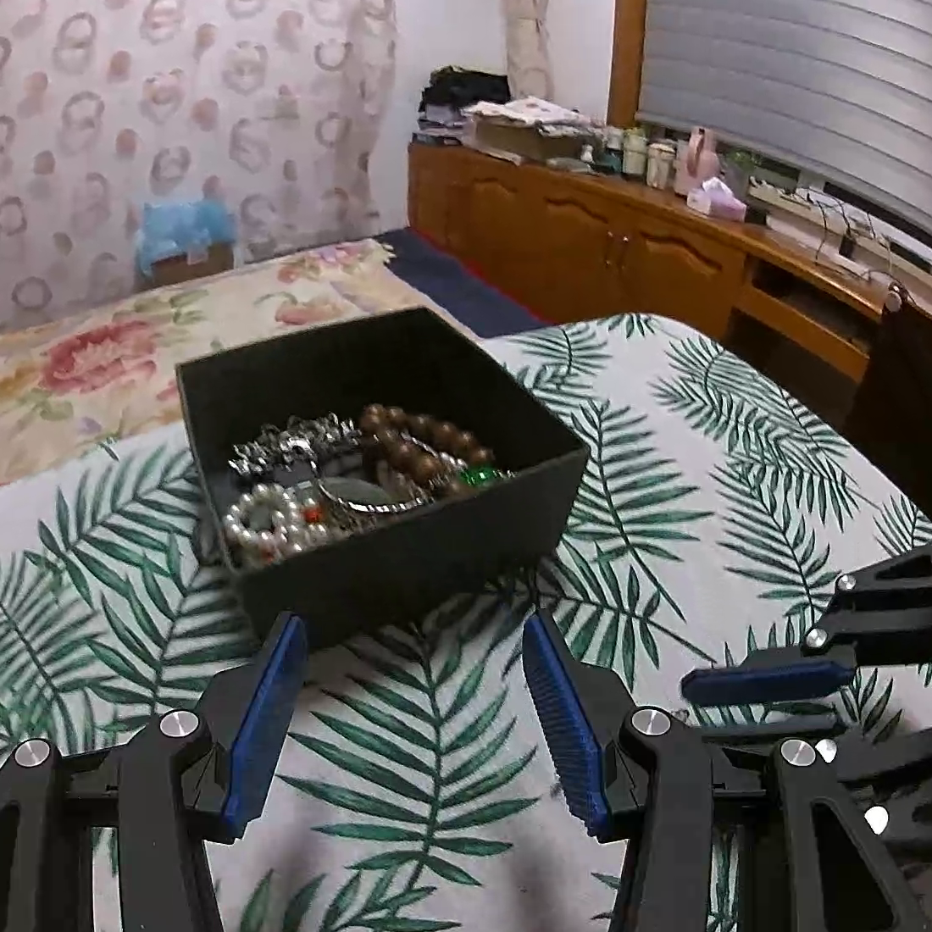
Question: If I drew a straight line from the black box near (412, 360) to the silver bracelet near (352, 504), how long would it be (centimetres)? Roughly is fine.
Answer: 10

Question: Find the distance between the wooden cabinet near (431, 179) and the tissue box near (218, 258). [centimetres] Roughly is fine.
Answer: 93

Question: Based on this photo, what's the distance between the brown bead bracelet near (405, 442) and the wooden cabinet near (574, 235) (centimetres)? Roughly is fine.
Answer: 150

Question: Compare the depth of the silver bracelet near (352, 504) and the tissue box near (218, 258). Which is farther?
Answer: tissue box

